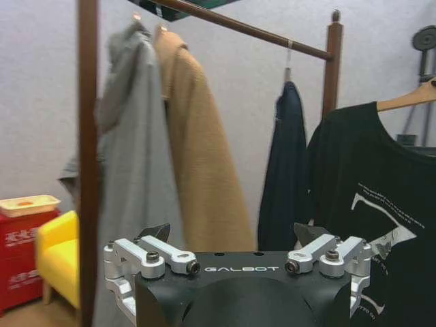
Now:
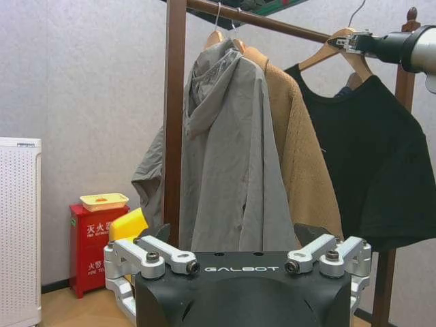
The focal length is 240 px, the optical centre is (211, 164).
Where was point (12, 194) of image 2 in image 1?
out of view
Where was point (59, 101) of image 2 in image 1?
out of view
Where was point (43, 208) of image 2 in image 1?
out of view
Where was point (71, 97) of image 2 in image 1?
out of view
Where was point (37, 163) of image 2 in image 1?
out of view
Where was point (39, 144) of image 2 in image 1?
out of view
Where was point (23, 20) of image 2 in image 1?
out of view
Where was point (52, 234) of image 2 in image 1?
out of view
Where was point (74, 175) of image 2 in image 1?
out of view
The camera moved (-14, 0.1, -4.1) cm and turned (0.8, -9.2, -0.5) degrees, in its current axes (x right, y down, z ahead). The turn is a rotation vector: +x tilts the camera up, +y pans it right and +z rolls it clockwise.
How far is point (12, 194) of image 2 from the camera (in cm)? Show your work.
Same point in image 1: out of view, so can't triangulate
Depth ≈ 112.1 cm
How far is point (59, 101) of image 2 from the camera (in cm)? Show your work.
Same point in image 1: out of view, so can't triangulate
Depth ≈ 145.9 cm
